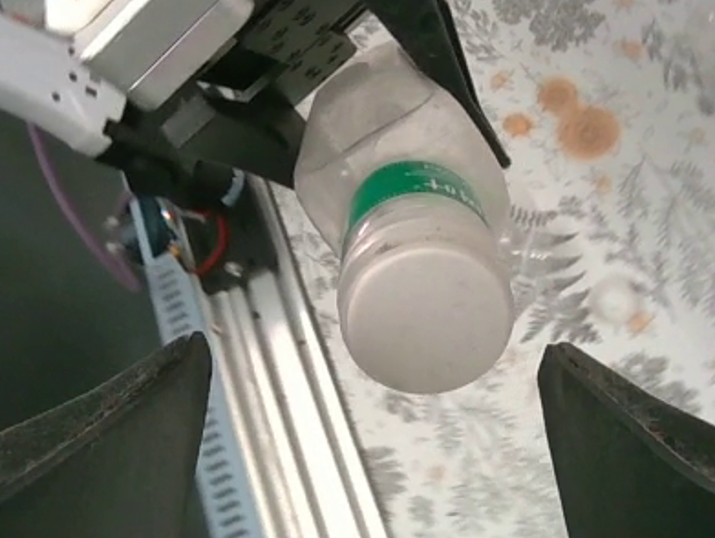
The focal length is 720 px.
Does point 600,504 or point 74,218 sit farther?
point 74,218

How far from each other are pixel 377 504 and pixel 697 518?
46.8cm

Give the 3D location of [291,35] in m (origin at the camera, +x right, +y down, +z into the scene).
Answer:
(-0.023, -0.082, 0.252)

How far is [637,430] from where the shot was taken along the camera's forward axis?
0.308 ft

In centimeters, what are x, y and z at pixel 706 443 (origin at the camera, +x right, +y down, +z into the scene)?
(4.4, 2.2, 9.0)

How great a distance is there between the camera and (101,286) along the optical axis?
0.667m

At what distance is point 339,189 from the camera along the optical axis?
216mm

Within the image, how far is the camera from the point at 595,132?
0.547 m

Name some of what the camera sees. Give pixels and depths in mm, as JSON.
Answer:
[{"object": "white cap", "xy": [425, 306], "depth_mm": 156}]

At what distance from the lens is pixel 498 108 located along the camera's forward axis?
22.91 inches

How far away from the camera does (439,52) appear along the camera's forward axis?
258mm

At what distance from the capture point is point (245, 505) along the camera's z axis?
1.816 feet

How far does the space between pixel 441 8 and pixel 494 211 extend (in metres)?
0.100

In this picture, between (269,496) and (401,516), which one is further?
(269,496)

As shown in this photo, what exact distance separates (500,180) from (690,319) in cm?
32.6

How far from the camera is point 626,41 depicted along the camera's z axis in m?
0.561

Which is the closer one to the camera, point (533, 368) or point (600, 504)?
point (600, 504)

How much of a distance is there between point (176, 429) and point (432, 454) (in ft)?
1.356
